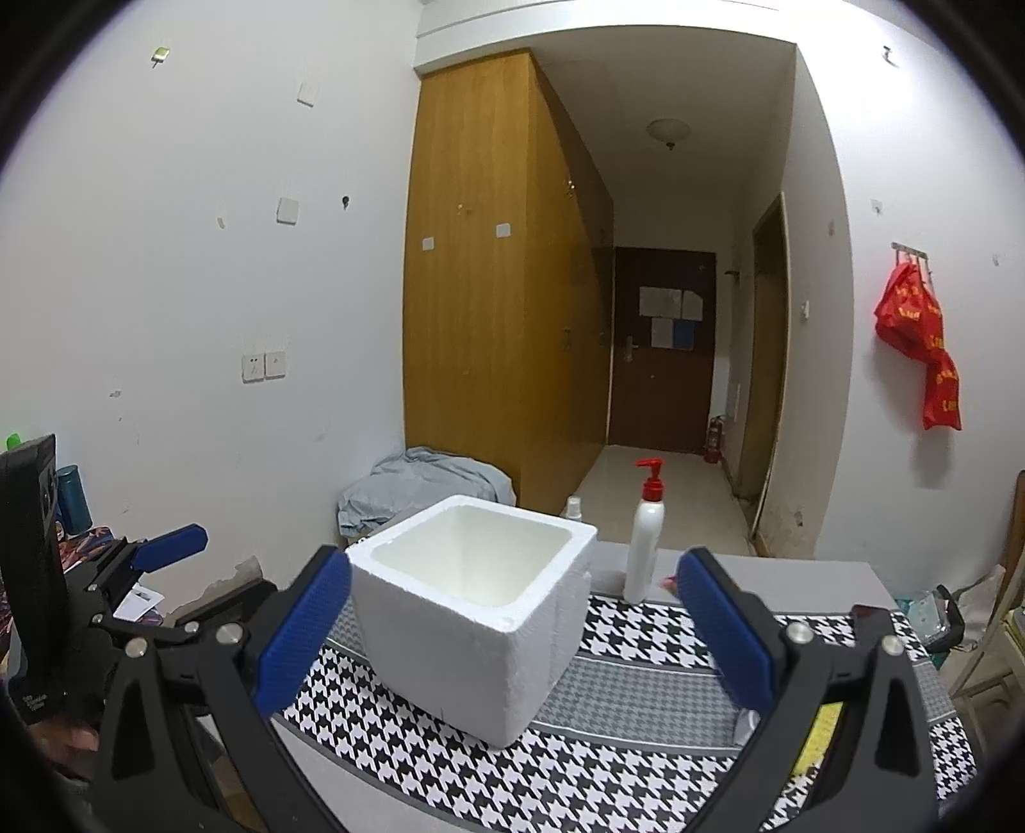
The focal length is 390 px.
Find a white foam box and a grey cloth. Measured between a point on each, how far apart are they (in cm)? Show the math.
White foam box: at (432, 637), depth ≈ 26.7 cm
Grey cloth: at (414, 478), depth ≈ 156.4 cm
Difference across the image ≈ 34.1 cm
Depth difference = 156.4 - 26.7 = 129.7 cm
Distance = √(difference across the image² + depth difference²) = √(34.1² + 129.7²) = 134.1 cm
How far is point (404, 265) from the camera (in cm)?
165.1
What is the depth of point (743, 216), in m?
2.509
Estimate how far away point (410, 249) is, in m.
1.621
